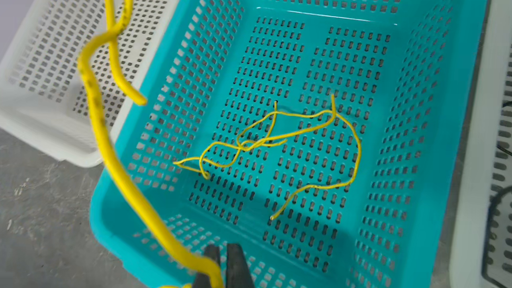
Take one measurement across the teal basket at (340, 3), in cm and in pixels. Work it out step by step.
Real size ≈ 26.0 cm
Opposite edges: (141, 86), (456, 150)
Apparent size = √((456 − 141)² + (150 − 86)²) = 321 px
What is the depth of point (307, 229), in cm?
27.6
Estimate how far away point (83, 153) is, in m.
0.284
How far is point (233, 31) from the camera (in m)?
0.366
